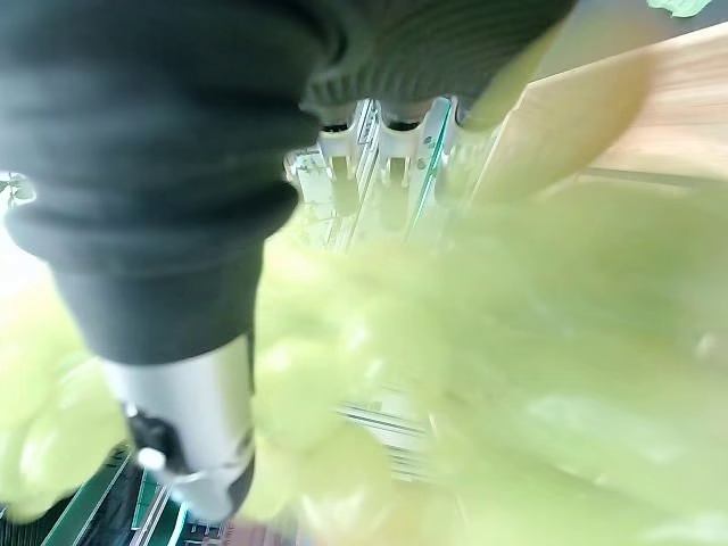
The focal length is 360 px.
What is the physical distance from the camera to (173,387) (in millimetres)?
62

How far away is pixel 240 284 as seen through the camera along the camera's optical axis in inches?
2.41

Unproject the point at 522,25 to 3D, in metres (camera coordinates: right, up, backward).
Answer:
(0.031, 0.047, -0.063)

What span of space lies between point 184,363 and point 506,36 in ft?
0.267

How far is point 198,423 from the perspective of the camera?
2.63 inches

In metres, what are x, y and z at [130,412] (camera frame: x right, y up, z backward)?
(-0.039, -0.022, -0.065)

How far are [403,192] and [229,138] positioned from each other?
12.8cm

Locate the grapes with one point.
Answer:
[546,375]

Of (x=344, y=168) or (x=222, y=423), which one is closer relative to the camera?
(x=222, y=423)

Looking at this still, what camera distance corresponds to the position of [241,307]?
0.208 ft

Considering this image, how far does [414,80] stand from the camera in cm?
7.5

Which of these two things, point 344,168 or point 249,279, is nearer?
point 249,279

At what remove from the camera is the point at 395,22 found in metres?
0.057

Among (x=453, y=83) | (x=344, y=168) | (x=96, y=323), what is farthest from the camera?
(x=344, y=168)

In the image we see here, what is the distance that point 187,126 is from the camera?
0.147 feet

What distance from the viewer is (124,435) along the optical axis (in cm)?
15.1

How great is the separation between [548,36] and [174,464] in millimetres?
109

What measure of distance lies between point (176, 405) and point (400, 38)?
7.4cm
